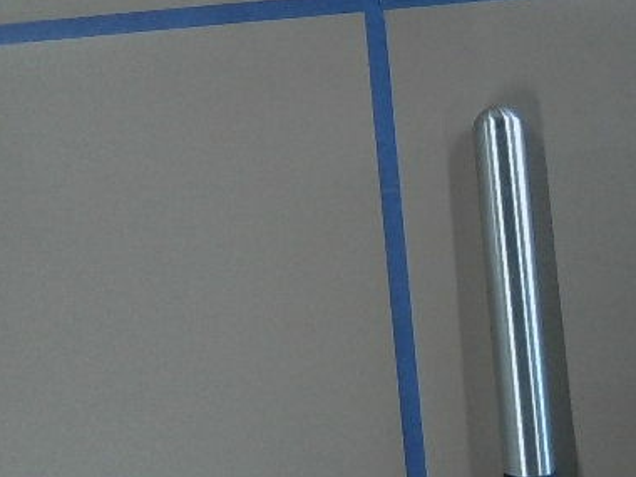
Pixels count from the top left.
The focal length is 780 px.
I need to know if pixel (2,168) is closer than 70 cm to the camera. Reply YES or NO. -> YES
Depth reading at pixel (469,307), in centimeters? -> I'd say 37.7 cm.
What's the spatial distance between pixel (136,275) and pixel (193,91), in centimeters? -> About 9.4 cm apart.
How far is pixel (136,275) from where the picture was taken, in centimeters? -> It's 39.3 cm away.
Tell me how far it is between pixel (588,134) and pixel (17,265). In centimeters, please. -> They're about 28.7 cm apart.
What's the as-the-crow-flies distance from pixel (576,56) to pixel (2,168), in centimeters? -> Somewhere around 28.6 cm.
